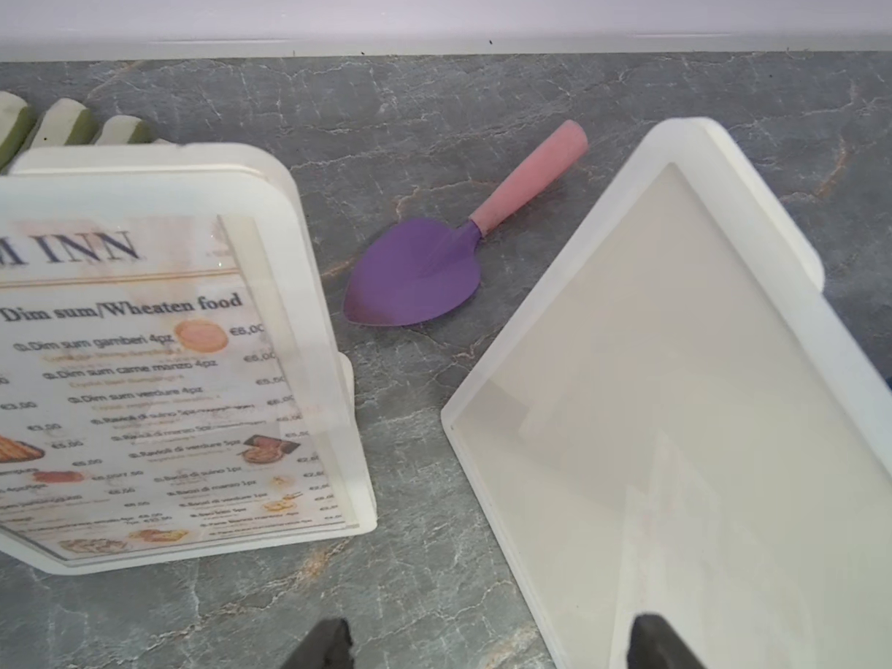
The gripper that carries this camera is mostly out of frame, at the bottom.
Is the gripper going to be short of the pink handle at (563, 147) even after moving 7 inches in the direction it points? Yes.
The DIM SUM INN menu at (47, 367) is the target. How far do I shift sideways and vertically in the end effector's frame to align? Left 5.0 inches; up 0.9 inches.
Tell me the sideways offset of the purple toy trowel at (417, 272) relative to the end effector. Left 1.7 inches.
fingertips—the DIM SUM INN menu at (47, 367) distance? About 5.7 inches.
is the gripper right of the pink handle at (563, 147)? No.
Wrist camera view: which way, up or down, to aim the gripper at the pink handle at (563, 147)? Up.
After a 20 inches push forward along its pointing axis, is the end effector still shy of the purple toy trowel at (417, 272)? No.
